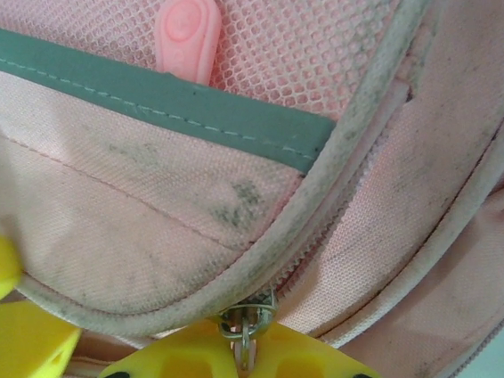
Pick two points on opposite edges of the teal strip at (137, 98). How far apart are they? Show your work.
True size ≈ 1.0 cm
Edge pixels: (132, 117), (146, 70)
Apparent size = √((146 - 132)² + (117 - 70)²) = 49 px
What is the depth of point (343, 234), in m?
0.103
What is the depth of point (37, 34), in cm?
8.5
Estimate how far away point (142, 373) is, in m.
0.064
